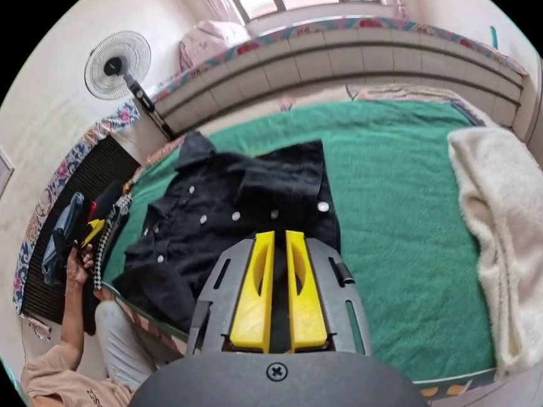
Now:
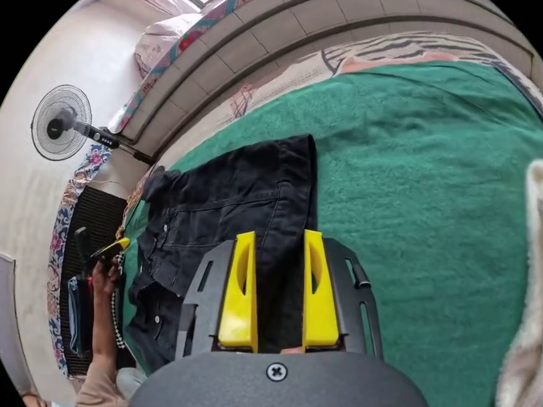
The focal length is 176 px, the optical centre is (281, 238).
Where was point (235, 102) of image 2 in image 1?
[280, 102]
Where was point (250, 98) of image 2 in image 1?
[293, 102]
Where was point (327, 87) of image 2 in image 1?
[348, 104]
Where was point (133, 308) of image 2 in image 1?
[136, 236]
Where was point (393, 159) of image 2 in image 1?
[378, 133]
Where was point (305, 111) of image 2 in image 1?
[335, 111]
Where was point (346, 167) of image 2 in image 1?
[356, 134]
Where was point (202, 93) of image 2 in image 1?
[238, 95]
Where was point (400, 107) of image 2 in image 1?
[385, 116]
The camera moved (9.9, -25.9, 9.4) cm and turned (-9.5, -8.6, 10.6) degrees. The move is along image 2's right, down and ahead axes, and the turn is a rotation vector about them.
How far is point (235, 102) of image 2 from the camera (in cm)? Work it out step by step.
In image 1: (280, 102)
Lens distortion: too large to triangulate
Depth by eye ≈ 41.1 cm
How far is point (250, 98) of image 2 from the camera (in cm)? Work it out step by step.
In image 1: (293, 102)
Lens distortion: too large to triangulate
Depth by eye ≈ 37.5 cm
